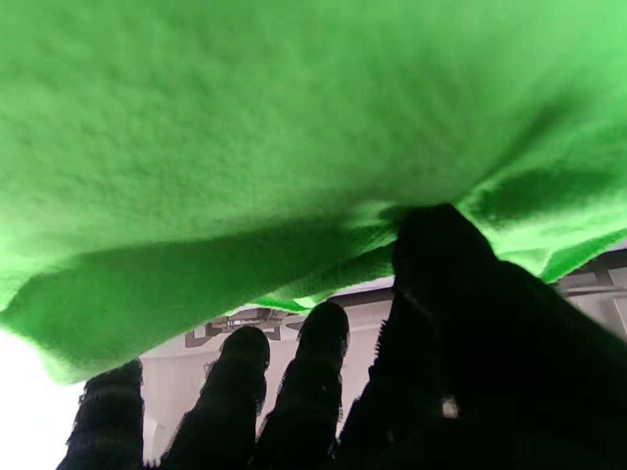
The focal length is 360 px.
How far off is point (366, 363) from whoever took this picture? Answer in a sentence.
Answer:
Point (366, 363) sits 497 millimeters from the camera.
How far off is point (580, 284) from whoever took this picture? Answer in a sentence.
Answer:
Point (580, 284) sits 494 millimeters from the camera.
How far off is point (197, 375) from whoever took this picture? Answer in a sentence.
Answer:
Point (197, 375) sits 502 millimeters from the camera.
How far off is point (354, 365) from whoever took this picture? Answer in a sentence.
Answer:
Point (354, 365) sits 498 millimeters from the camera.
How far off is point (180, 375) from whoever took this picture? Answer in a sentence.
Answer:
Point (180, 375) sits 496 millimeters from the camera.
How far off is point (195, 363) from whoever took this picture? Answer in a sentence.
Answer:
Point (195, 363) sits 509 millimeters from the camera.
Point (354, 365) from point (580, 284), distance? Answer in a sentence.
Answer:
The estimated distance from point (580, 284) to point (354, 365) is 309 millimeters.
